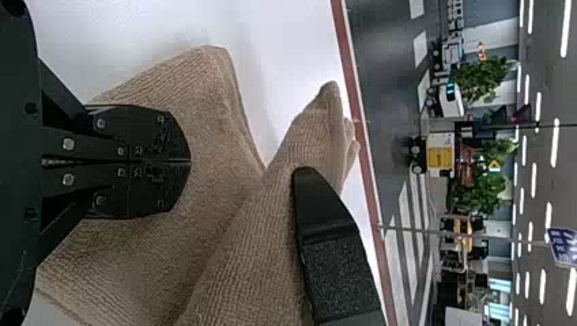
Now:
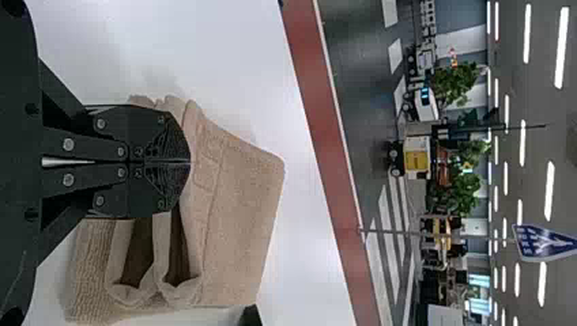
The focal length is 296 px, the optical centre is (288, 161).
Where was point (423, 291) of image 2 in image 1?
[441, 293]
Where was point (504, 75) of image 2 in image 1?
[536, 71]
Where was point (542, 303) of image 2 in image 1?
[570, 312]
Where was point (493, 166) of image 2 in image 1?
[519, 167]
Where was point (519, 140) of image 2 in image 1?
[551, 139]
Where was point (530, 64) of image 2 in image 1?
[567, 59]
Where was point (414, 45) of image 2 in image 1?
[440, 39]
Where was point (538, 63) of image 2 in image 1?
out of view
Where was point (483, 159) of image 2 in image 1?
[509, 159]
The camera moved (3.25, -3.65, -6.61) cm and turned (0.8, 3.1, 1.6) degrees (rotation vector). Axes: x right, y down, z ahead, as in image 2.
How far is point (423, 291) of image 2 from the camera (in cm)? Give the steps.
Same point in image 1: (441, 293)
Lens distortion: small
Without the rotation = (441, 293) rotated by (-0.8, -3.1, -1.6) degrees = (426, 290)
Disparity in x = 426 − 423 = 3 px, too small to triangulate
Depth by eye ≈ 790.5 cm
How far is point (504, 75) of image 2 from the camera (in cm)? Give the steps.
Same point in image 1: (536, 71)
Lens distortion: small
Without the rotation = (536, 71) rotated by (-0.8, -3.1, -1.6) degrees = (507, 73)
Disparity in x = 507 − 504 = 3 px, too small to triangulate
Depth by eye ≈ 748.5 cm
